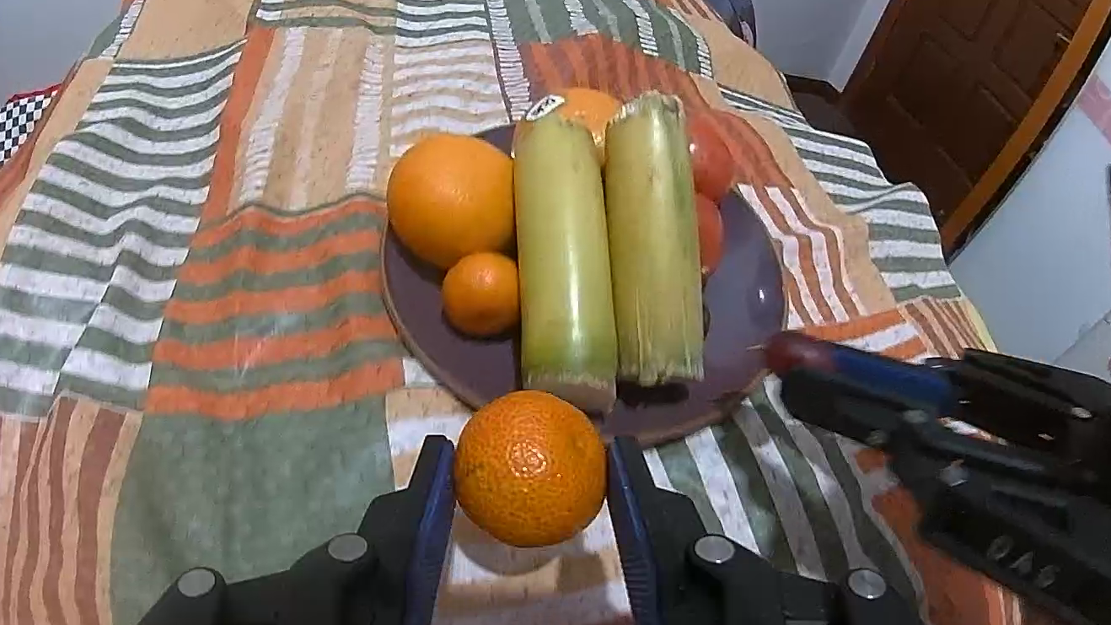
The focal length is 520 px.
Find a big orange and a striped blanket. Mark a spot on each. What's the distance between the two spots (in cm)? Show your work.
Big orange: at (530, 469), depth ≈ 10.5 cm
Striped blanket: at (142, 366), depth ≈ 17.7 cm
Offset across the image ≈ 17.0 cm
Depth offset = 17.7 − 10.5 = 7.2 cm
Distance = √(offset across the image² + depth offset²) = √(17.0² + 7.2²) = 18.5 cm
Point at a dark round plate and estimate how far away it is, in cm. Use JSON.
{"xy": [745, 298], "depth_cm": 23.5}
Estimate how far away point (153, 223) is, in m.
0.221
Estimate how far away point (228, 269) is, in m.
0.215
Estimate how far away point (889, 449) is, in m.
0.113
